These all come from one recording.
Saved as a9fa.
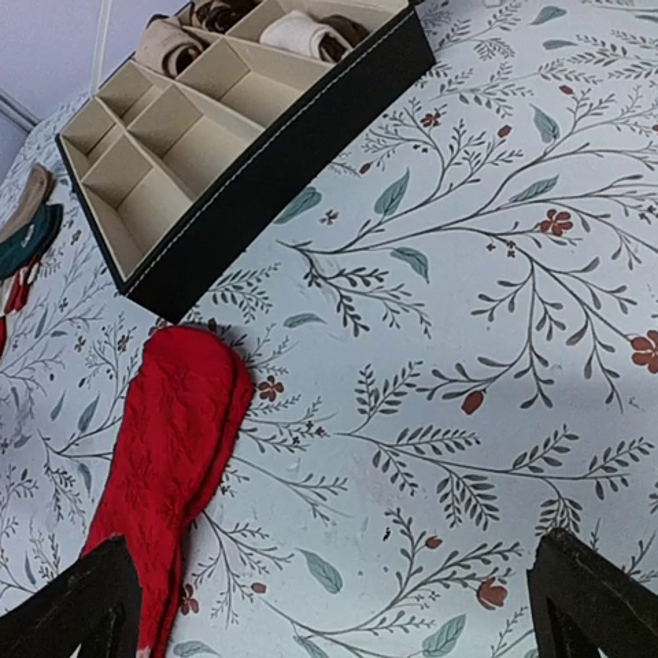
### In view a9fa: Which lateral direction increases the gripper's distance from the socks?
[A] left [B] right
B

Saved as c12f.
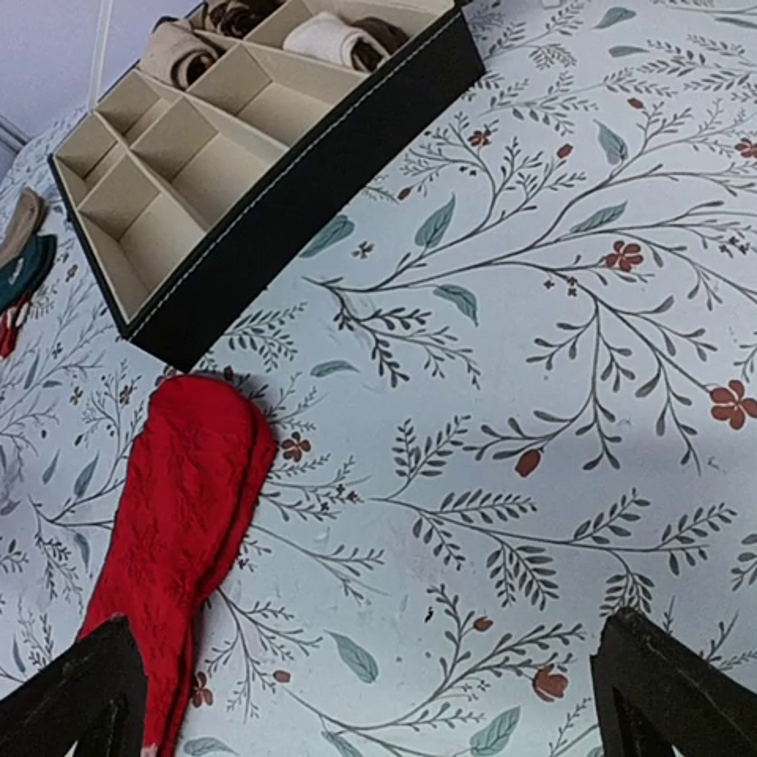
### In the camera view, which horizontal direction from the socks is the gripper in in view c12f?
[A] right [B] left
A

